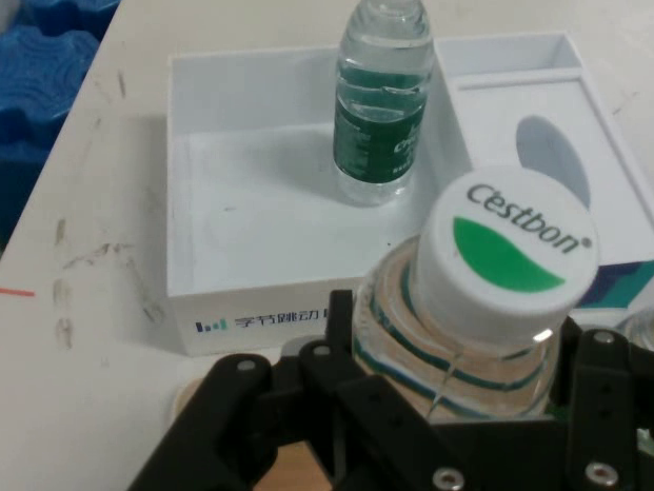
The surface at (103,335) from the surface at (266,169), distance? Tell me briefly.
I get 17.3 cm.

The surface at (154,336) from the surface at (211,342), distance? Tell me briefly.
I get 4.5 cm.

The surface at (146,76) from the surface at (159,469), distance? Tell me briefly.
I get 49.9 cm.

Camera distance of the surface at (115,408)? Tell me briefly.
Looks like 38.5 cm.

